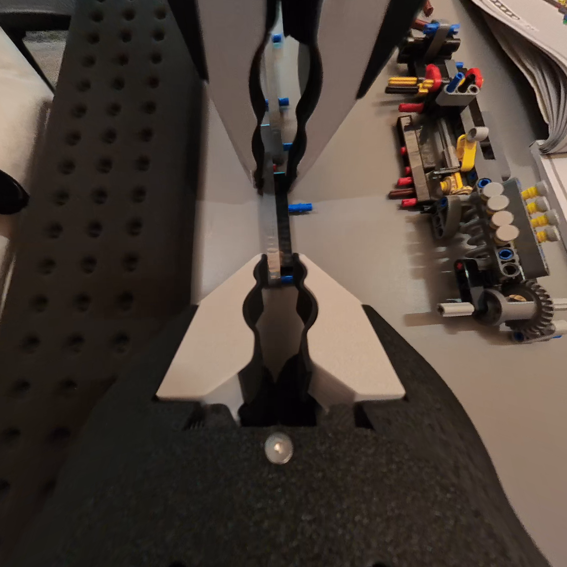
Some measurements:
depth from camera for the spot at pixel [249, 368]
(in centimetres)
7.1 centimetres
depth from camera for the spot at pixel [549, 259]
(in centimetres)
15.0 centimetres
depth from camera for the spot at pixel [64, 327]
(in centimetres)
12.5 centimetres
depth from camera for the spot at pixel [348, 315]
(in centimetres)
9.0 centimetres
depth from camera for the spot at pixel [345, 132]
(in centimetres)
17.6 centimetres
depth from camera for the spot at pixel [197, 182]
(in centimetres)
16.8 centimetres
